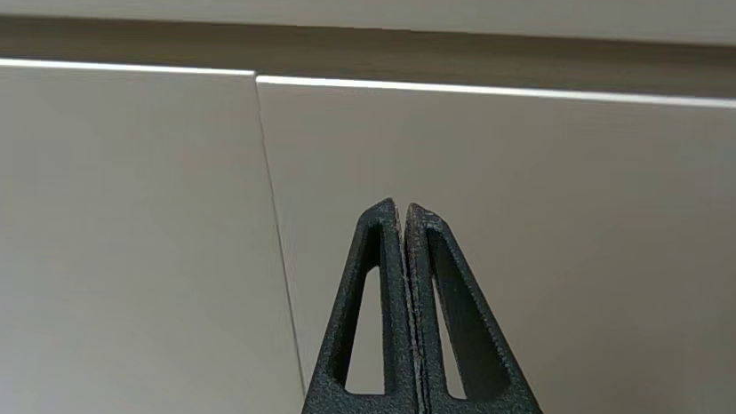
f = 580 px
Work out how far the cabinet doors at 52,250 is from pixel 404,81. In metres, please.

0.263

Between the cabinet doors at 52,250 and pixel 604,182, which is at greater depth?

cabinet doors at 52,250

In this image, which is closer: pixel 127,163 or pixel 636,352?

pixel 127,163

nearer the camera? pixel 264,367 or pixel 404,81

pixel 404,81

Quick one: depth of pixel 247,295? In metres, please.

0.387

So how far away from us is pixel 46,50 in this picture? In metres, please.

0.292

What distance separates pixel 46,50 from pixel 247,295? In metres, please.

0.187

